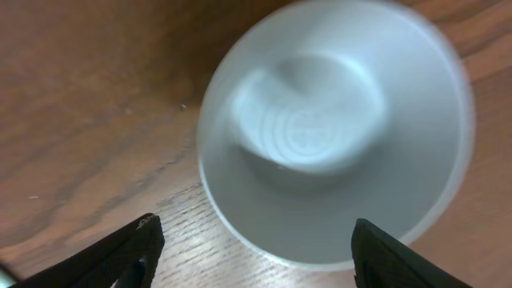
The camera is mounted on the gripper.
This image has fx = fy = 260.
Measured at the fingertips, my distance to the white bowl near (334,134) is 0.09 m.
